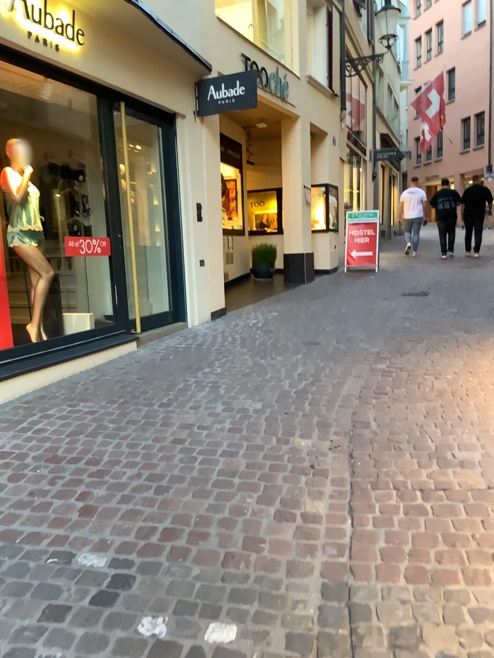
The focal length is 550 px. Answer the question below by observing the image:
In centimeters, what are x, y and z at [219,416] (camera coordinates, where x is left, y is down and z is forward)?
(17, 59, 340)

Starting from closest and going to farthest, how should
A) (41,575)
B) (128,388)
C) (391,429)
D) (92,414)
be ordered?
(41,575) → (391,429) → (92,414) → (128,388)

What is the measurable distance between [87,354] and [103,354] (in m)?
0.17

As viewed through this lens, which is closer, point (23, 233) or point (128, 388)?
point (128, 388)

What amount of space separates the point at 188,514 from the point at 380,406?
1627mm

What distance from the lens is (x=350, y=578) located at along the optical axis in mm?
1901

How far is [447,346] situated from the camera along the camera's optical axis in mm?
4633

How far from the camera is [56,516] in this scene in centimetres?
231

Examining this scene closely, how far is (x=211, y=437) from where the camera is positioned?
10.1 feet

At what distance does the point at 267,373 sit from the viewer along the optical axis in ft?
14.0

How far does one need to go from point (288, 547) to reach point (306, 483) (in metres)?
0.51

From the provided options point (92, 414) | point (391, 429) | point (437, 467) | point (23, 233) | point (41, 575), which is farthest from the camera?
point (23, 233)

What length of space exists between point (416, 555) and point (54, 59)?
409 cm

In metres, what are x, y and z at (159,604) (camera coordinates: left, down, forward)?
(0.28, 0.92, 1.79)

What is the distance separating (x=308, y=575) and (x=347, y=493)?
1.95 ft

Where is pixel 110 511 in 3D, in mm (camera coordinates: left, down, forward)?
(578, 811, 2342)

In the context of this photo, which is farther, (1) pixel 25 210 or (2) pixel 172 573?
(1) pixel 25 210

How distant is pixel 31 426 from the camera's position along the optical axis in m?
3.28

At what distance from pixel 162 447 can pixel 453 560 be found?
1573 mm

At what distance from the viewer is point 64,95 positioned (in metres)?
4.56

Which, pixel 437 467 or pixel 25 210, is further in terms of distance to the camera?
pixel 25 210

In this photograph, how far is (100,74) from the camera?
183 inches

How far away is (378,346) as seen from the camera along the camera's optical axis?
4855 millimetres
